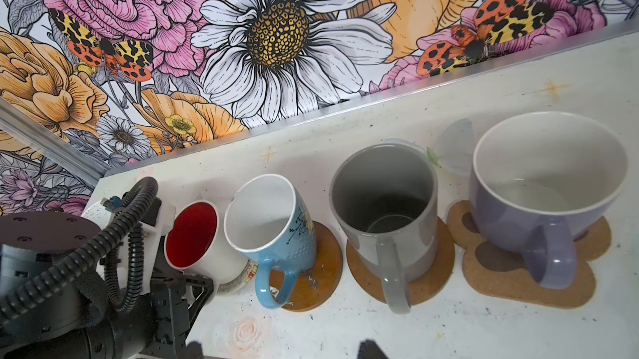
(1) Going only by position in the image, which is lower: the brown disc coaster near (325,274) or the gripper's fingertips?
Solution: the gripper's fingertips
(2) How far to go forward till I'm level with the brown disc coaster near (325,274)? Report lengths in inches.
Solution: about 7 inches
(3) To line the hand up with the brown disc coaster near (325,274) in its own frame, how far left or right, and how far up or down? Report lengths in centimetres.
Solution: right 6 centimetres, down 13 centimetres
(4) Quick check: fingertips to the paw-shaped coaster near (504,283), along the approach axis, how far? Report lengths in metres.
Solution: about 0.13 metres
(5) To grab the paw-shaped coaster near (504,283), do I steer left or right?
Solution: right
